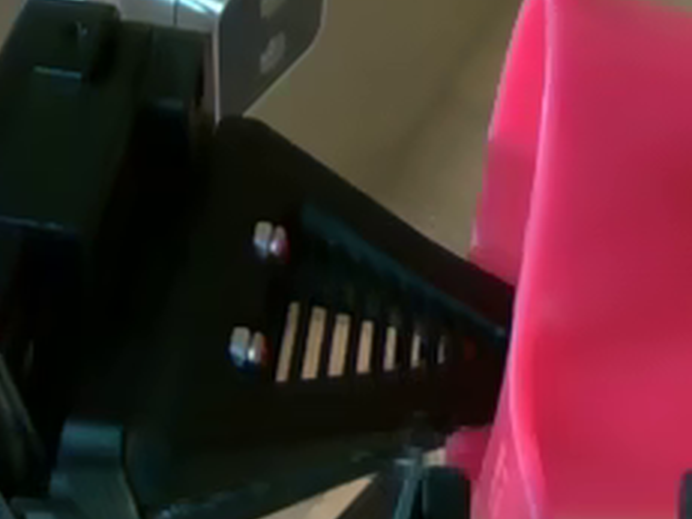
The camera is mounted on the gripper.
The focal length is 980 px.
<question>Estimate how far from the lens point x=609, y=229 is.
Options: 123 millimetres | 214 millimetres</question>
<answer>123 millimetres</answer>
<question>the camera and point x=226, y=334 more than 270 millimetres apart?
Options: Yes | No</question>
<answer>No</answer>
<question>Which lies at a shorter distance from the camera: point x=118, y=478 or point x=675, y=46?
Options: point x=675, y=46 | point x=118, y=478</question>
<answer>point x=675, y=46</answer>
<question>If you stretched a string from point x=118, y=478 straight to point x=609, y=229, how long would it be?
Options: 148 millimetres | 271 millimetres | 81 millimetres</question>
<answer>81 millimetres</answer>
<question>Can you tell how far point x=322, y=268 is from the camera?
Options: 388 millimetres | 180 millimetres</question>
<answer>180 millimetres</answer>
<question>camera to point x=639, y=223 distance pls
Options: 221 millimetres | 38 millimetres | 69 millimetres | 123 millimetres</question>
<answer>123 millimetres</answer>
